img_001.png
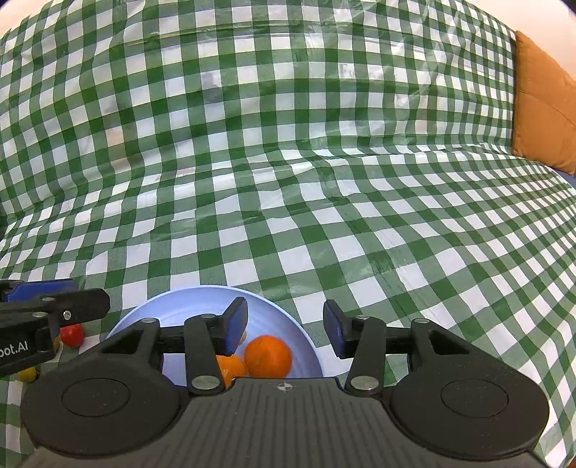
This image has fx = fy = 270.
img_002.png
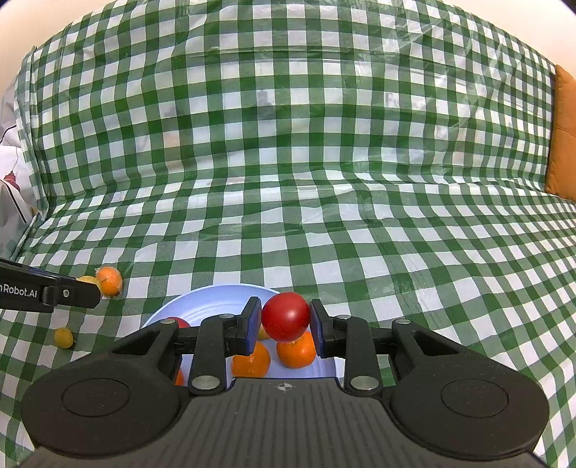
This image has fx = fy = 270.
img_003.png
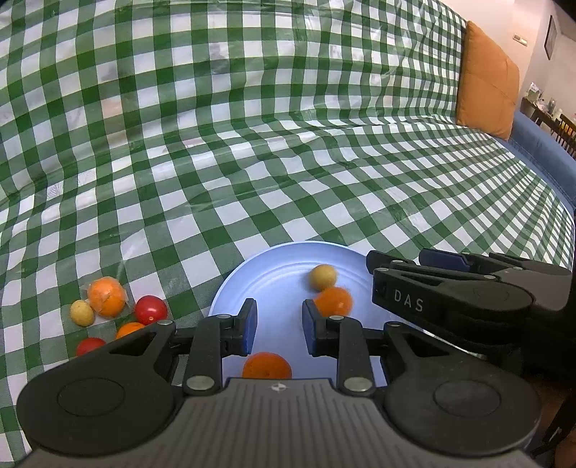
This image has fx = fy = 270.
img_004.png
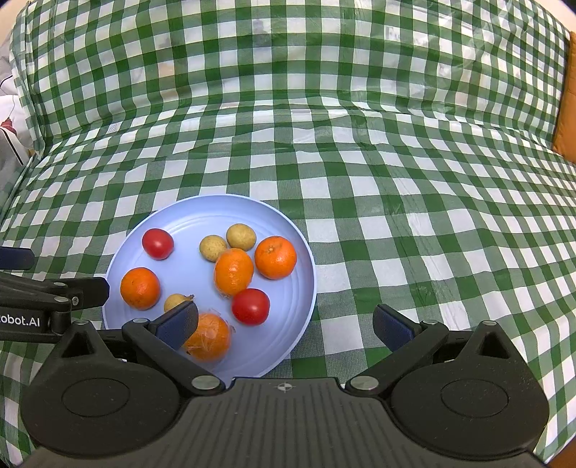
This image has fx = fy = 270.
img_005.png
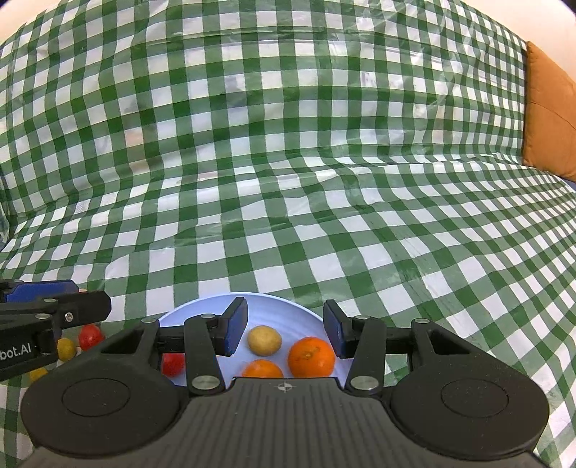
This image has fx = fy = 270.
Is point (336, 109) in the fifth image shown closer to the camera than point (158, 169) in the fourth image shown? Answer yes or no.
No.
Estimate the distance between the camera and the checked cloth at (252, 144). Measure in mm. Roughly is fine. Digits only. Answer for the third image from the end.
403
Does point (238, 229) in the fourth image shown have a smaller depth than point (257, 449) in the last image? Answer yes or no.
No.
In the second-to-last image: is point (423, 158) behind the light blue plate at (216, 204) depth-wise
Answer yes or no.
Yes.
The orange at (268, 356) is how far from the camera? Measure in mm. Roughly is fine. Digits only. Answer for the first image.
190
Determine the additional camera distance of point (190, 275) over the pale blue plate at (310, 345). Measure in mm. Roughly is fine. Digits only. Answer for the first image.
80
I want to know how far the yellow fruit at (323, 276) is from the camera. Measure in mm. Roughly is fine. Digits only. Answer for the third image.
252
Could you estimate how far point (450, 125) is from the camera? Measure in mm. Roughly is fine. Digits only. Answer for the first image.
512
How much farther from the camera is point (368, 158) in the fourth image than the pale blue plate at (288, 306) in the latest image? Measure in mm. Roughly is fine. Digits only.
118
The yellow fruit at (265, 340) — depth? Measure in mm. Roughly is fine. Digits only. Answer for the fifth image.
209
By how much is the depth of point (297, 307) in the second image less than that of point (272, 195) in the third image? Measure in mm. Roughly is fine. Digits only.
211
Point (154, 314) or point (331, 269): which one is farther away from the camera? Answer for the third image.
point (331, 269)
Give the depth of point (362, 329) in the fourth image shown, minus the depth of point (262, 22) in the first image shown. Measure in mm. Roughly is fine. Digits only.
-128
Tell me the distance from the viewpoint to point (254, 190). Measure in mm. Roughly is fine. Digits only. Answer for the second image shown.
448
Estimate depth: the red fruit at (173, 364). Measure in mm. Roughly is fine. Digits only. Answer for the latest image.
189
